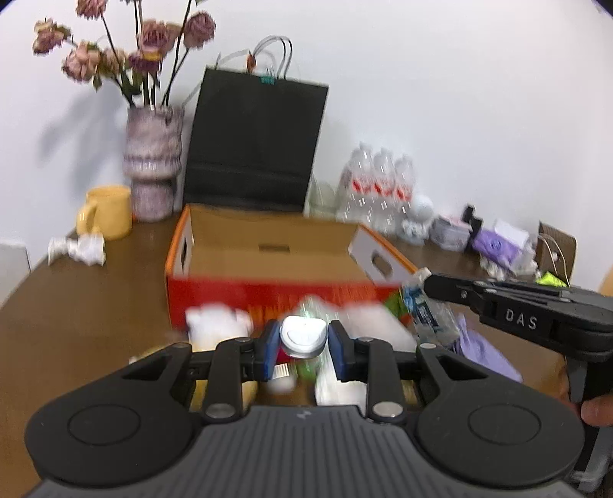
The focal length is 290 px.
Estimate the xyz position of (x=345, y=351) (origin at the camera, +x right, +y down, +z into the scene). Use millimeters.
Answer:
(15, 35, 101)

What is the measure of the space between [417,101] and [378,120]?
5.20 inches

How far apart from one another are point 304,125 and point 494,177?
27.83 inches

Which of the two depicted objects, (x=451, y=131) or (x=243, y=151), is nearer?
(x=243, y=151)

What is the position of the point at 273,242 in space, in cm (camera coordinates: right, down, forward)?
(-5.8, -2.6, 52.0)

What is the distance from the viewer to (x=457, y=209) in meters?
0.825

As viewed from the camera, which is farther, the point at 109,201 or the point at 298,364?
the point at 109,201

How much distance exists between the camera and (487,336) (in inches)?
15.54

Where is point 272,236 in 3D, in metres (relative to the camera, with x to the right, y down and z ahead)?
(-0.059, -0.037, 0.515)

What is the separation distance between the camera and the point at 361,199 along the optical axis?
68.7 cm

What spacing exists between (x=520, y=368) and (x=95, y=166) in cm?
97.1

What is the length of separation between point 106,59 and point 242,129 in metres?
0.327

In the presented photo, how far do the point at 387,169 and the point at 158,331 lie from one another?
0.623 metres

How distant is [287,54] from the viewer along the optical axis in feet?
1.762

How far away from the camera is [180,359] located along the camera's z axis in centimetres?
8.3

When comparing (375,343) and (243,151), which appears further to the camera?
(243,151)

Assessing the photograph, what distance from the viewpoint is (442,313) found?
221 millimetres

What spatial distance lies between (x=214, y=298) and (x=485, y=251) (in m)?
0.706

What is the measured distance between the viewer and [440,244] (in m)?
0.788

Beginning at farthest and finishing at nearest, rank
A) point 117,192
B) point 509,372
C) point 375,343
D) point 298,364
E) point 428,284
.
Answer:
point 117,192 → point 509,372 → point 298,364 → point 428,284 → point 375,343

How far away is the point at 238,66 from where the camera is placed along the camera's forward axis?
491mm

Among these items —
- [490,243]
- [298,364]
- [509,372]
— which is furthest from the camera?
[490,243]

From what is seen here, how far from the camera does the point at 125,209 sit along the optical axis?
17.55 inches
